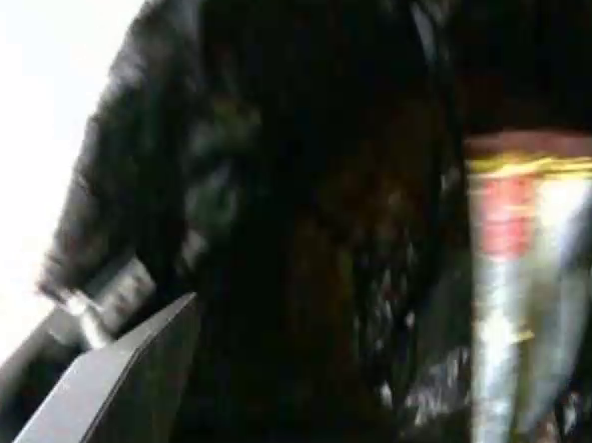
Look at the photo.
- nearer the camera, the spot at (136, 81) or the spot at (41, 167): the spot at (136, 81)
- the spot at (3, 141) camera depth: 485 millimeters
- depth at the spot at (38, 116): 494 millimeters
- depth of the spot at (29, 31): 489 millimeters
